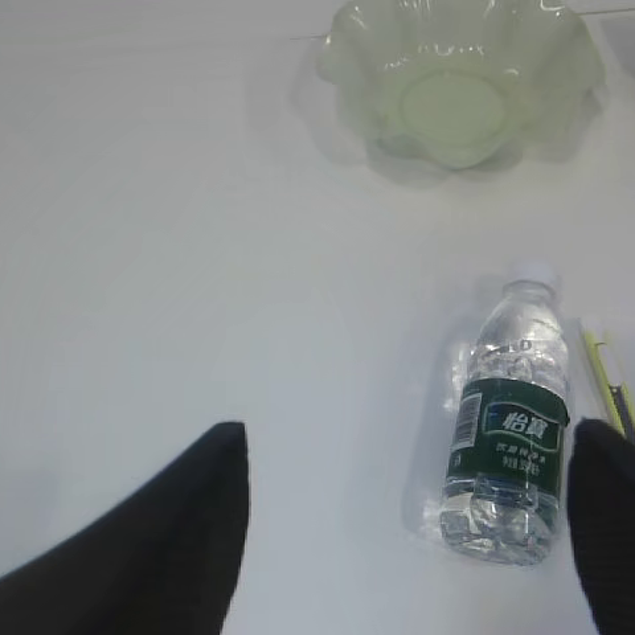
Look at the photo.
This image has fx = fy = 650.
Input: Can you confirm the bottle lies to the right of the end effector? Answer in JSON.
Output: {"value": true}
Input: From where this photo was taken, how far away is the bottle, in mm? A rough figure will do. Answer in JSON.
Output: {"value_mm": 330}
